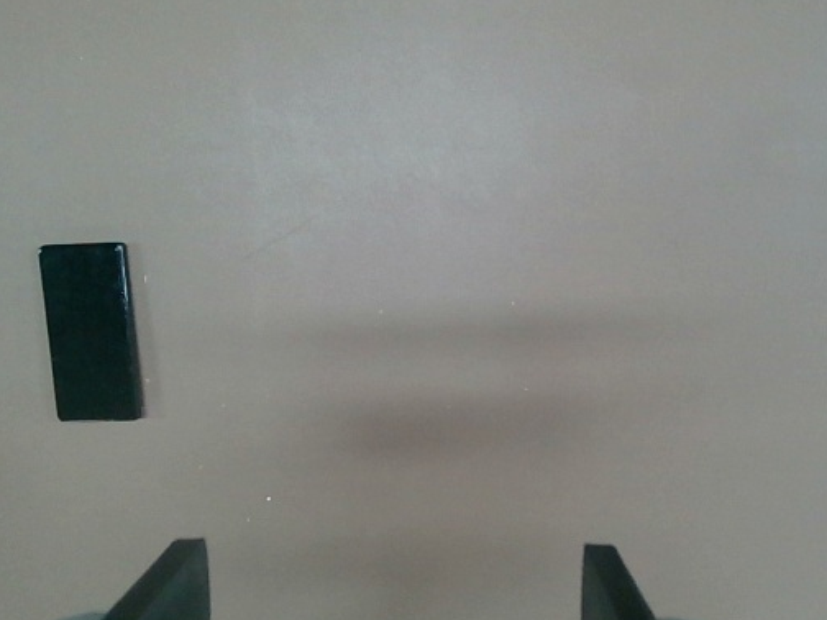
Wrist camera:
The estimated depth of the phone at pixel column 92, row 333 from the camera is 55.5 cm.
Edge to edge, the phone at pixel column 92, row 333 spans 7.8 cm.
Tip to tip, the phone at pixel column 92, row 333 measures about 15.7 cm.
